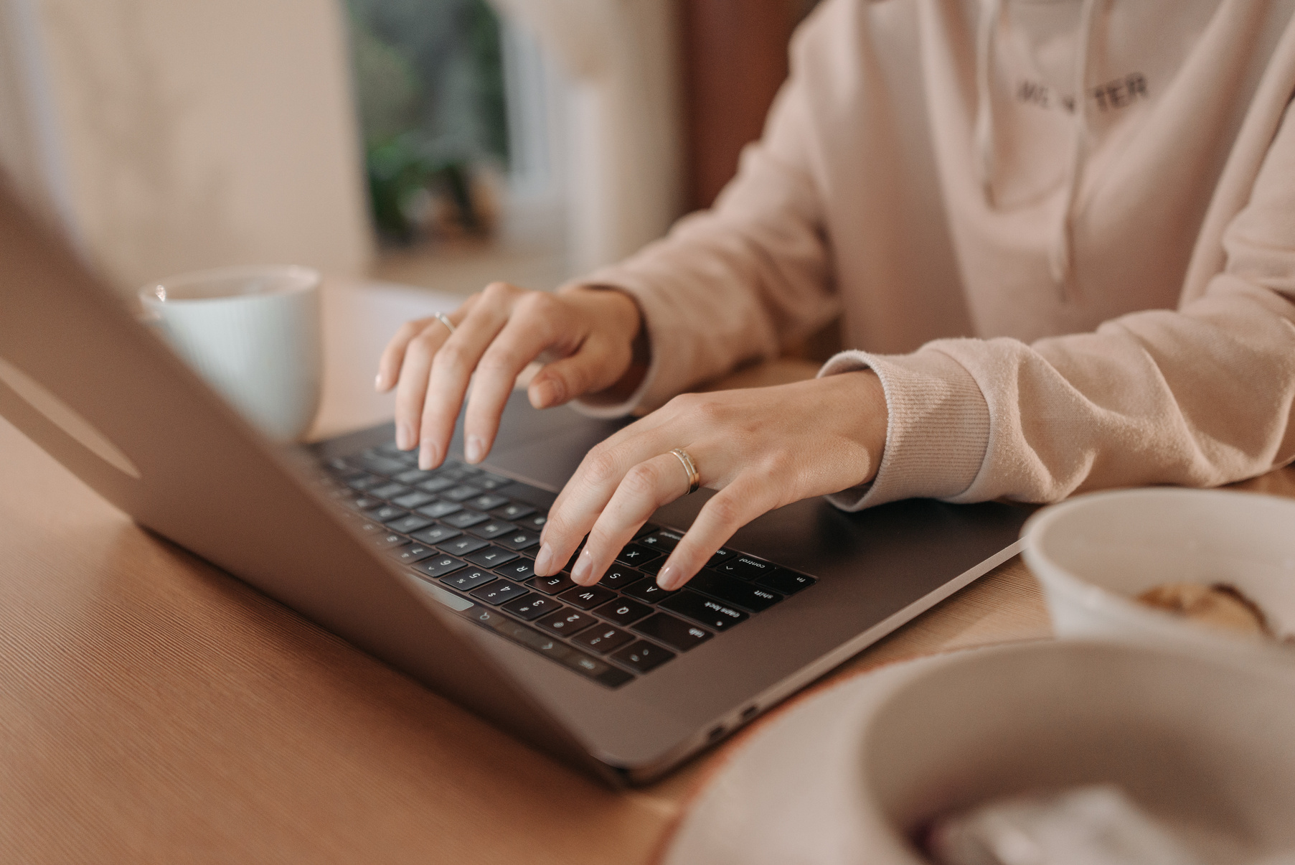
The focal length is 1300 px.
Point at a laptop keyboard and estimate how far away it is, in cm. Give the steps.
Pixel: (547, 610)
Edge pixels: (329, 482), (730, 629)
Span in pixels = sqrt((730 - 329)^2 + (629 - 482)^2) = 427 px
Real span ≈ 19.8 cm
Distance = focal length * real span / span in pixels = 1300 * 19.8 / 427 = 60.3 cm
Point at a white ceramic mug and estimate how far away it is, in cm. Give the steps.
Pixel: (249, 338)
Edge pixels: (180, 275), (318, 404)
Span in pixels = sqrt((318 - 180)^2 + (404 - 275)^2) = 189 px
Real span ≈ 12.0 cm
Distance = focal length * real span / span in pixels = 1300 * 12.0 / 189 = 82.5 cm
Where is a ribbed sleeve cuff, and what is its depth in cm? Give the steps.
Pixel: (921, 426)
Edge pixels: (920, 349), (921, 496)
Span in pixels = sqrt((921 - 920)^2 + (496 - 349)^2) = 147 px
Real span ≈ 7.4 cm
Distance = focal length * real span / span in pixels = 1300 * 7.4 / 147 = 65.4 cm
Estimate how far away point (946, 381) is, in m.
0.665
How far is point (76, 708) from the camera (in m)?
0.538
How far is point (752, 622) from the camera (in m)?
0.552
